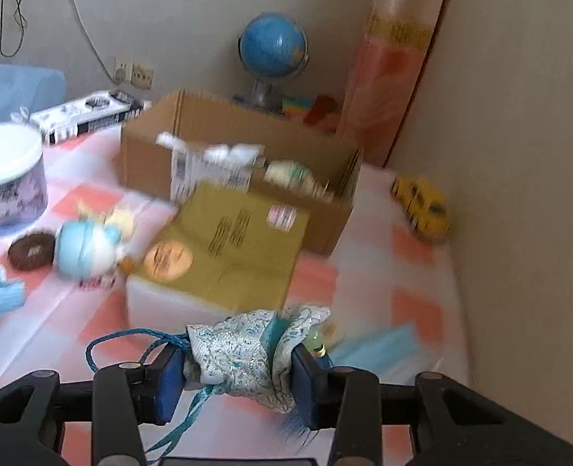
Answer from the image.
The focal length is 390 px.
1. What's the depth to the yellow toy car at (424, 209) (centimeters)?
46.2
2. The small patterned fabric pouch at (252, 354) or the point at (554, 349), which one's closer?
small patterned fabric pouch at (252, 354)
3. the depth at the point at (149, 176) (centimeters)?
37.0
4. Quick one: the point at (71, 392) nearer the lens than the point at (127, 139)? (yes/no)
yes
